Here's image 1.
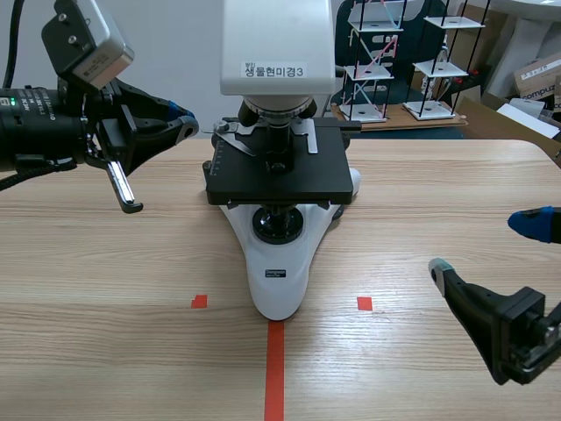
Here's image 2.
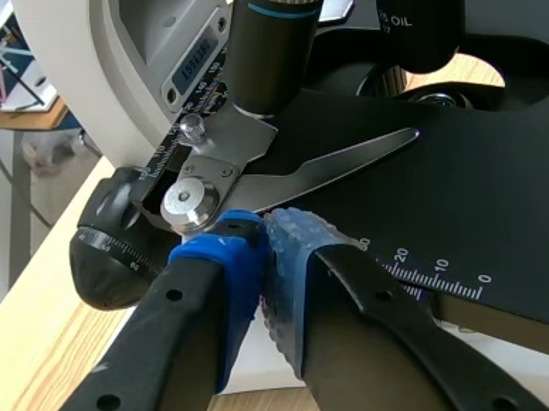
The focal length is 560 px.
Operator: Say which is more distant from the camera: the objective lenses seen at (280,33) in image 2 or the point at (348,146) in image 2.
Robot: point at (348,146) in image 2
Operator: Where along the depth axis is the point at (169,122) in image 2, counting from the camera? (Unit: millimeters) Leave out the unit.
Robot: 214
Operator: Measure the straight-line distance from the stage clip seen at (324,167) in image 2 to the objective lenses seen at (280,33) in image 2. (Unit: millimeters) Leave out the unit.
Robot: 41
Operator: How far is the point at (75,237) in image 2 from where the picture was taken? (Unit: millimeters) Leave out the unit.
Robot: 237
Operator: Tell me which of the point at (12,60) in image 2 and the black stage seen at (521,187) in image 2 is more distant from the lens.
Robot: point at (12,60) in image 2
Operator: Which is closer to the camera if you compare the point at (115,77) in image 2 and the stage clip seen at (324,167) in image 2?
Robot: stage clip seen at (324,167) in image 2
